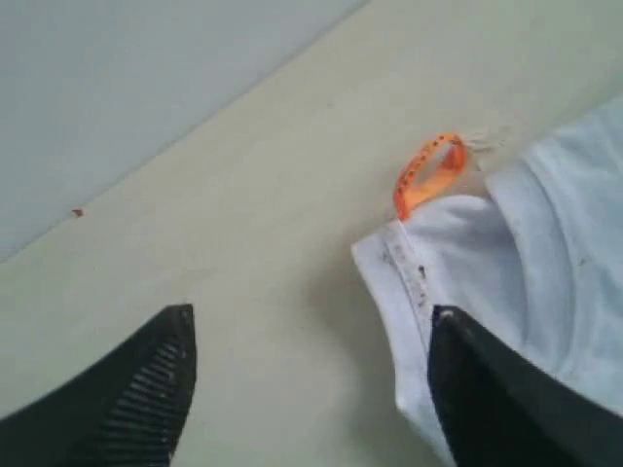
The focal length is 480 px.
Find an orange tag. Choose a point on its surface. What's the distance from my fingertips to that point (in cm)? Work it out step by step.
Where the fingertips would meet: at (316, 339), depth ≈ 12.0 cm
Orange tag: at (410, 195), depth ≈ 24.4 cm
Ahead = object depth − fingertip depth = 24.4 − 12.0 = 12.4 cm
Right of the fingertips ≈ 5.0 cm
Down from the fingertips ≈ -4.1 cm
Total distance = √(ahead² + right² + down²) = √(12.4² + 5.0² + (-4.1)²) = 14.0 cm
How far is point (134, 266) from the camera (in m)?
0.306
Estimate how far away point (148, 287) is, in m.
0.296
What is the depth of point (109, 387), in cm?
7.9
